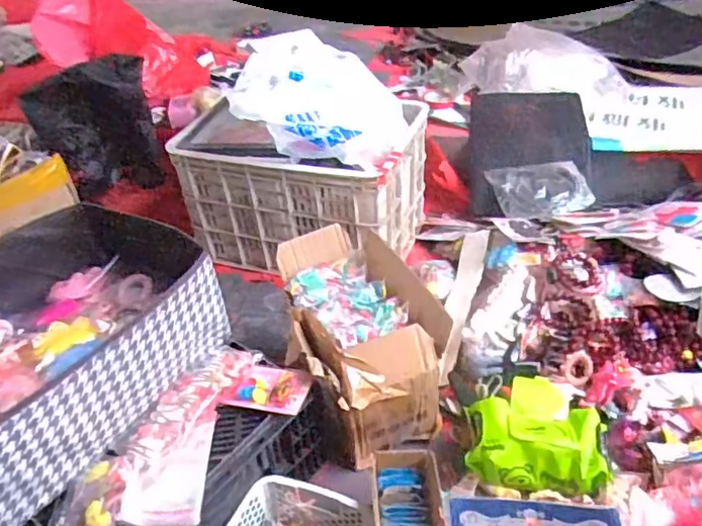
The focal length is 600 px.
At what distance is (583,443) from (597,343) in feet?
0.754

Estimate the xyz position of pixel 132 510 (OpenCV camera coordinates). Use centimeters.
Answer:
(-26.3, 29.7, 72.0)

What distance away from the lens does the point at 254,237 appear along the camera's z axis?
4.474ft

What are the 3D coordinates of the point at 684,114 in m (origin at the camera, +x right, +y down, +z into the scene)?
(0.863, -0.384, 1.556)

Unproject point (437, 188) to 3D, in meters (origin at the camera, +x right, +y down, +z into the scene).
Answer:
(0.225, -0.194, 1.563)

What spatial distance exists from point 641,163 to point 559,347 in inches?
24.00

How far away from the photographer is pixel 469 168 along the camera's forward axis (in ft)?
5.005

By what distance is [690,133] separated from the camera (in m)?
1.455

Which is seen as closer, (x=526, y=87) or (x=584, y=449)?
(x=584, y=449)

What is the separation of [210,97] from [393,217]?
699 mm

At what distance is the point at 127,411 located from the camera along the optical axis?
0.802 m

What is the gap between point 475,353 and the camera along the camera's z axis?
1.084m

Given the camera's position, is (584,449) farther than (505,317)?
No

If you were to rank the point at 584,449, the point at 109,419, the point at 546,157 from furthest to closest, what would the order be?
the point at 546,157 > the point at 584,449 > the point at 109,419

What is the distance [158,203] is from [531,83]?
1093 mm

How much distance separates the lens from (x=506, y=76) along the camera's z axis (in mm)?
1635

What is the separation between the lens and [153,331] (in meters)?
0.783

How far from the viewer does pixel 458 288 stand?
4.164ft

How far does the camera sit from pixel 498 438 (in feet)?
2.946

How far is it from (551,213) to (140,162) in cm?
108.6

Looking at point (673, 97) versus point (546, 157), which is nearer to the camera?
point (546, 157)

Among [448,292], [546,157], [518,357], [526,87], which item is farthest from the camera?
[526,87]

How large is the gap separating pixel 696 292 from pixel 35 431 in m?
1.041
